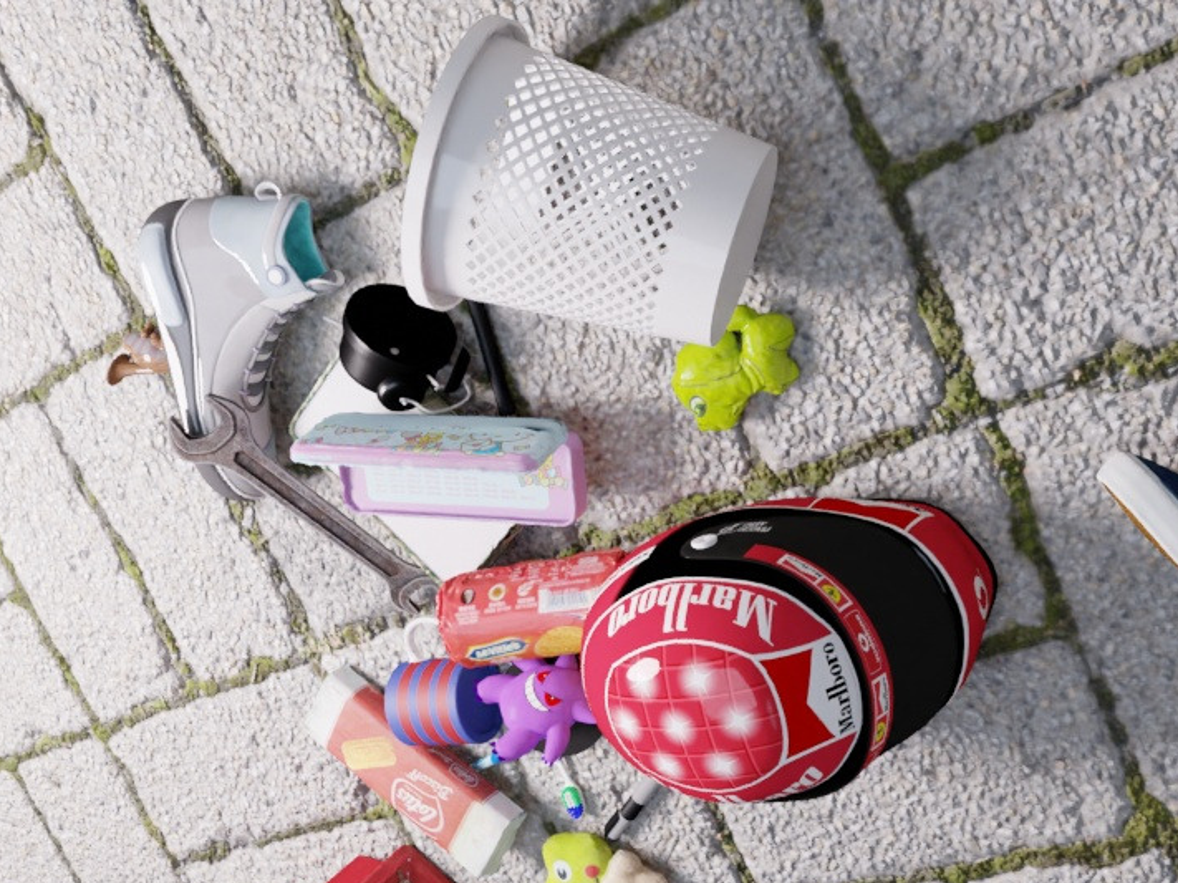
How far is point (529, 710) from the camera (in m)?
1.184
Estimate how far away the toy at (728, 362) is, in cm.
107.8
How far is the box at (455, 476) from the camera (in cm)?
114.8
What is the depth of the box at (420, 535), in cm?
123.7
